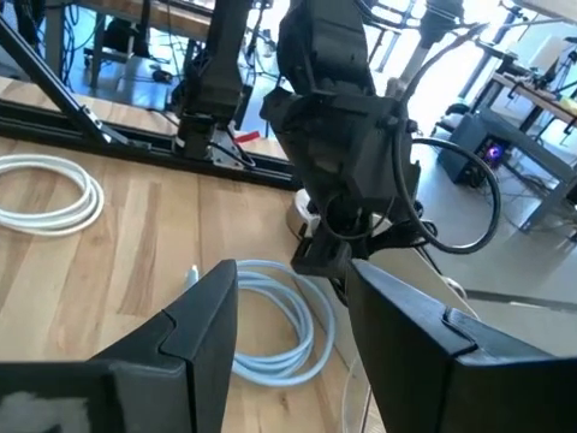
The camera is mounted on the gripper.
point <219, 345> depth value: 7.7 cm
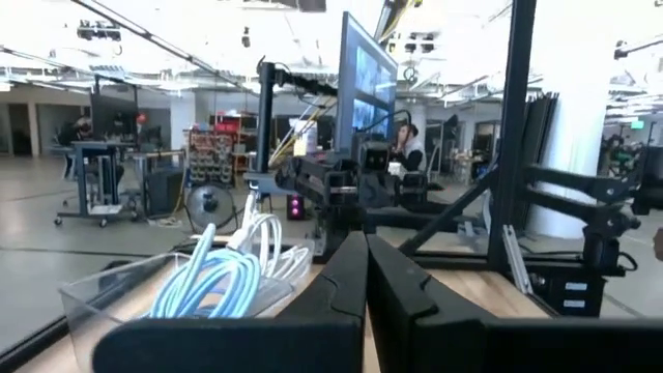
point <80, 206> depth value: 319.4 cm
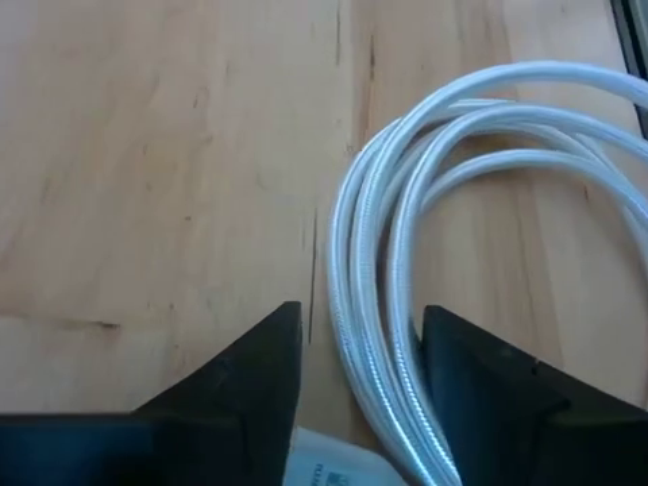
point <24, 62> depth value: 10.1 cm
